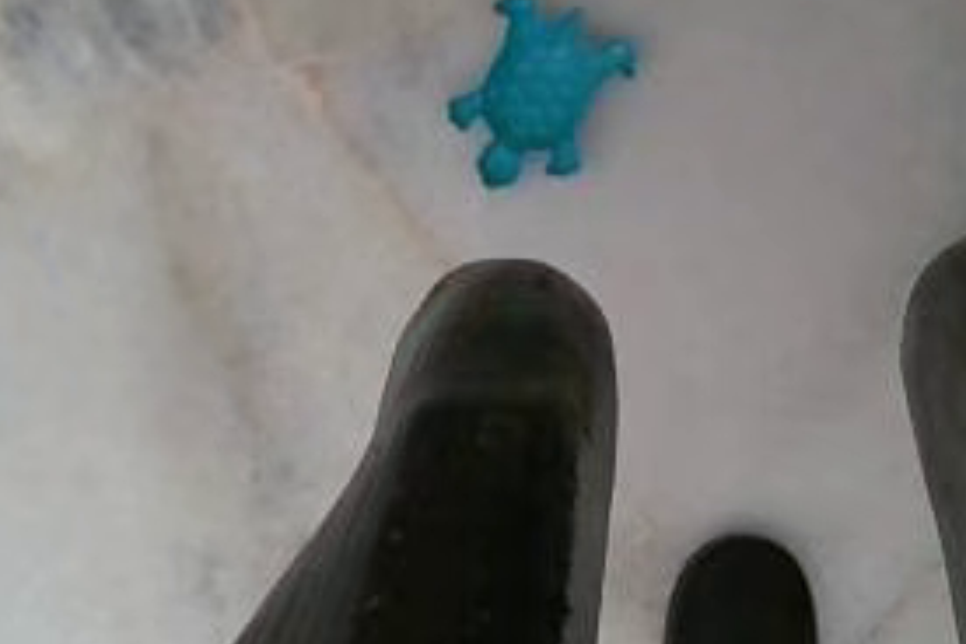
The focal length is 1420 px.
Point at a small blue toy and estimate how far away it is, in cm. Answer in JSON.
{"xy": [540, 89], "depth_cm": 66.4}
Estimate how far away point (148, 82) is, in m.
0.660
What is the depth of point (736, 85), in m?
0.683
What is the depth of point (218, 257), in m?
0.654
